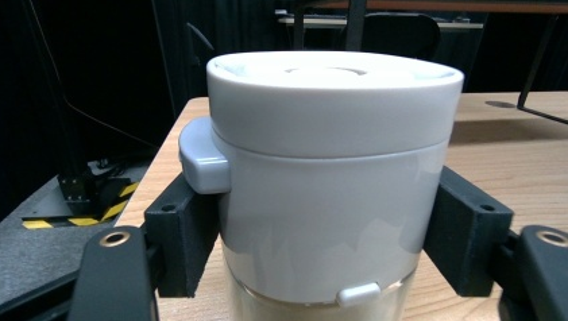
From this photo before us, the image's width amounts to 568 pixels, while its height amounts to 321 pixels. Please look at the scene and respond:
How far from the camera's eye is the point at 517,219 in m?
0.250

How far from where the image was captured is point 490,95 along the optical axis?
0.659m

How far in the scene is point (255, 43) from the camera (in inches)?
69.03

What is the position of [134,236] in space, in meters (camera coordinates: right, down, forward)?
(-0.034, 0.017, 0.066)

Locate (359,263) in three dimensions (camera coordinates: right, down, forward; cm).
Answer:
(1.8, 2.4, 6.9)

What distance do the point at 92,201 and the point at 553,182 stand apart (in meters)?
1.463

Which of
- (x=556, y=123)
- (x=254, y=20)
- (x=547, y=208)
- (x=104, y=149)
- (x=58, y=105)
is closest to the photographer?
(x=547, y=208)

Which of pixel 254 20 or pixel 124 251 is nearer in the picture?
pixel 124 251

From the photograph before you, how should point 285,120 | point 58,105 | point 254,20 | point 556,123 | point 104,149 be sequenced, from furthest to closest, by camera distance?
1. point 254,20
2. point 104,149
3. point 58,105
4. point 556,123
5. point 285,120

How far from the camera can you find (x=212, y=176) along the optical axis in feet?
0.225

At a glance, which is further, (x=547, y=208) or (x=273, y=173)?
(x=547, y=208)

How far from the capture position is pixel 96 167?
148.4 cm

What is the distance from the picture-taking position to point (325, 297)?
0.071 m

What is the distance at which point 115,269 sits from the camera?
0.056m

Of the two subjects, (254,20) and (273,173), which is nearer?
(273,173)

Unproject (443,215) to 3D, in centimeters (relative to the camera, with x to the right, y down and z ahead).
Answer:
(4.3, 1.5, 7.9)

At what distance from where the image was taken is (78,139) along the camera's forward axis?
117.4cm

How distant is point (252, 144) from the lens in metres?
0.062

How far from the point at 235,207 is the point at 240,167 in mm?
12

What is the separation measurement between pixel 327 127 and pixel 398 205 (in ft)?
0.088

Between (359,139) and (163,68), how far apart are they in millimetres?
1224

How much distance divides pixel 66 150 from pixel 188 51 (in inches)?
24.66

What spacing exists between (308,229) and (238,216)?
18mm
